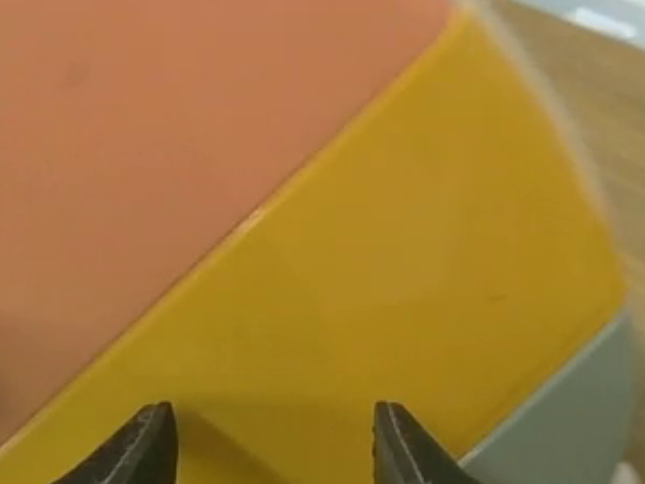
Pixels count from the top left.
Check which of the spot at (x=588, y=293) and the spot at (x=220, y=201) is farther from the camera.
That would be the spot at (x=588, y=293).
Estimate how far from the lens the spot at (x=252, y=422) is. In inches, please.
Looks like 5.9 inches.
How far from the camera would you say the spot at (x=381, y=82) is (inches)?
Estimated at 5.4 inches.
